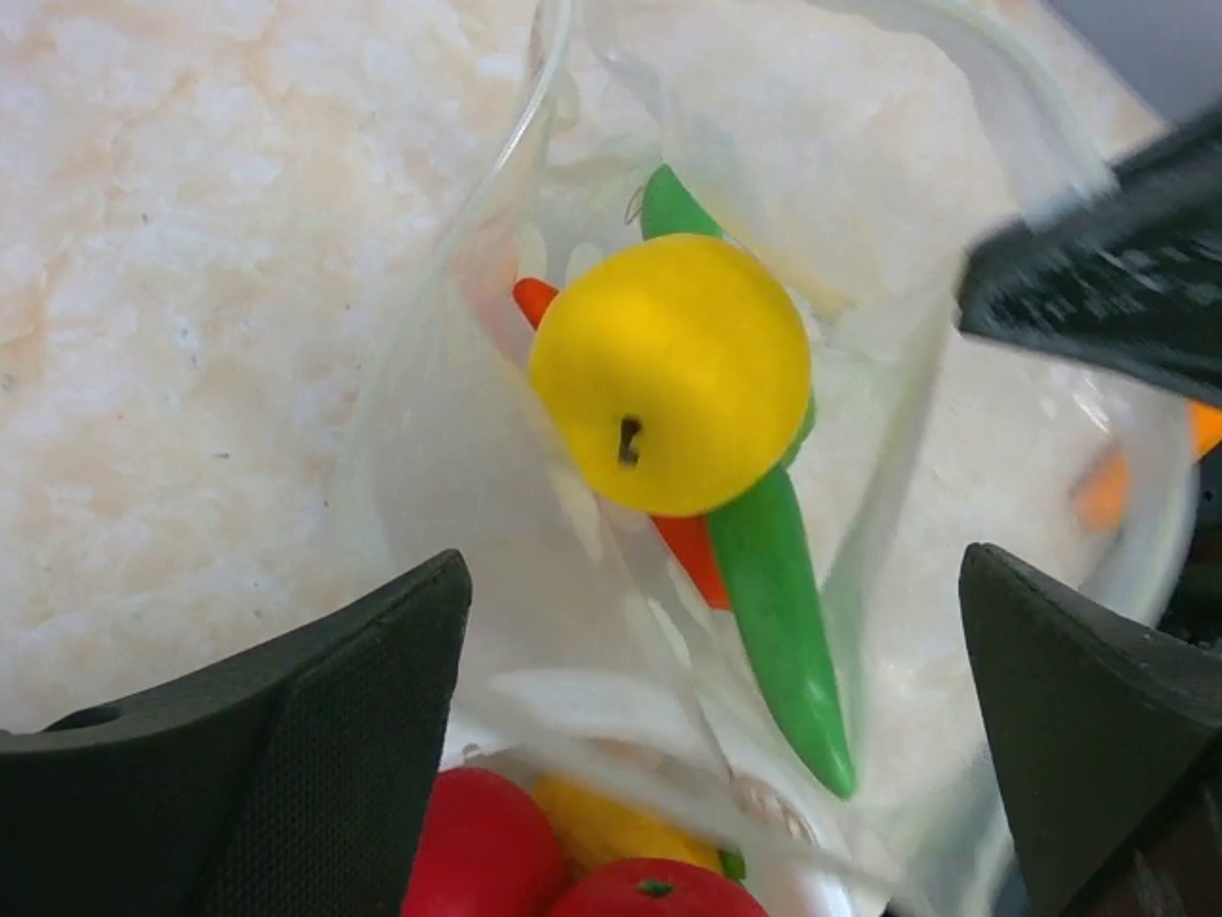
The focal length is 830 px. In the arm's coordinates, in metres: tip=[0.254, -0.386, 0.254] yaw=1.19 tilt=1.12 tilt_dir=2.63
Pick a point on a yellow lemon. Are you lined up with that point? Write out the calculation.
Yellow lemon: at (669, 373)
Going straight down, the gripper lands at: (581, 620)
Offset right in the picture ≈ -0.002 m
Offset up in the picture ≈ 0.050 m
Picture right, in the arm's axes = (cos(yaw), sin(yaw)) = (cos(1.19), sin(1.19)) = (0.372, 0.928)
Picture up, in the arm's axes = (-sin(yaw), cos(yaw)) = (-0.928, 0.372)
Move = offset right × picture right + offset up × picture up = -0.002 × (0.372, 0.928) + 0.050 × (-0.928, 0.372) = (-0.047, 0.017) m
New position = tip + move = (0.254, -0.386) + (-0.047, 0.017) = (0.207, -0.369) m
Distance to move = √((-0.047)² + 0.017²) = 0.050 m
Lined up (within 0.02 m)? 0.050 ≥ 0.02, so no
